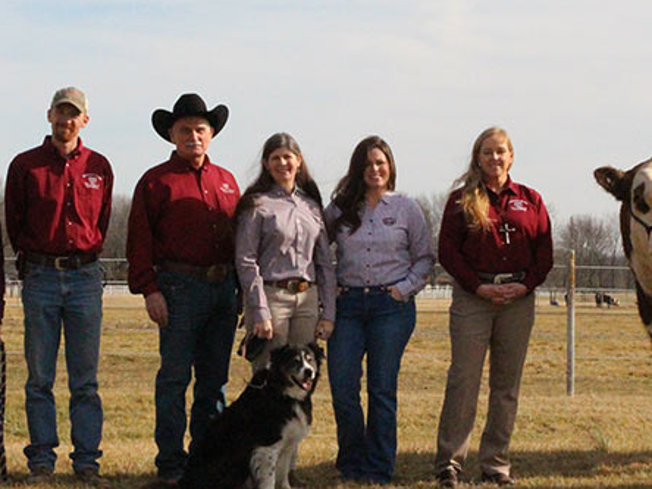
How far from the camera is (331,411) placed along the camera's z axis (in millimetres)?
11894

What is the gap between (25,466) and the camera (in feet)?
25.3

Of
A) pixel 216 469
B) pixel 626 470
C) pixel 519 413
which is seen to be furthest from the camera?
pixel 519 413

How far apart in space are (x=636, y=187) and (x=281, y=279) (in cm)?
254

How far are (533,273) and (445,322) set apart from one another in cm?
2595

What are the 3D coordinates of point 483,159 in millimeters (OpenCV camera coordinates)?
(1065, -574, 6827)

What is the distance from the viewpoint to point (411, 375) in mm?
19689

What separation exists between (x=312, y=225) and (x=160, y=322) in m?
1.17

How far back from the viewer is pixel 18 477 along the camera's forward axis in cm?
696

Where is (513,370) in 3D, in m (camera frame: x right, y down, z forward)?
(1.28, 0.86, 6.89)

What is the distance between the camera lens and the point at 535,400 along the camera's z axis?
43.5ft

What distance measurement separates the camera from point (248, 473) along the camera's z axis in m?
6.30

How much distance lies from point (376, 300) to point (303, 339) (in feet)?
1.95

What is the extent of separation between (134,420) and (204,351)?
5.23m

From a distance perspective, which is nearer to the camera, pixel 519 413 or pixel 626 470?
pixel 626 470

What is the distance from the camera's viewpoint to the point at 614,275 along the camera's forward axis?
26893mm

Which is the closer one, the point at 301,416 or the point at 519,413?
the point at 301,416

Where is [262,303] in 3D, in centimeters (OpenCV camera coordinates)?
(-41, 37, 640)

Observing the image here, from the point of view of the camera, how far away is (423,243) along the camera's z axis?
22.9 feet

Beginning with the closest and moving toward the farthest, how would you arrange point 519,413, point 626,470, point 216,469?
point 216,469
point 626,470
point 519,413

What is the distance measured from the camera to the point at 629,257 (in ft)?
24.3

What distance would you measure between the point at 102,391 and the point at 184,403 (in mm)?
7360
